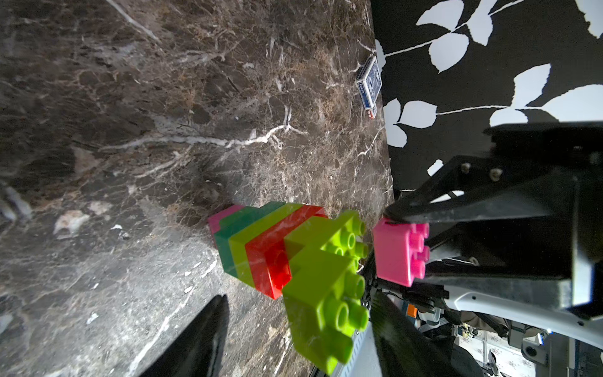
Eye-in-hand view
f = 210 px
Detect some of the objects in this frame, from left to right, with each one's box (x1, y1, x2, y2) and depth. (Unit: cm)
1. lime green toy block: [229, 203, 303, 287]; 13.8 cm
2. red toy block: [245, 205, 327, 299]; 12.4 cm
3. lime green toy block: [282, 247, 368, 374]; 8.1 cm
4. lime green toy block: [284, 210, 368, 265]; 12.5 cm

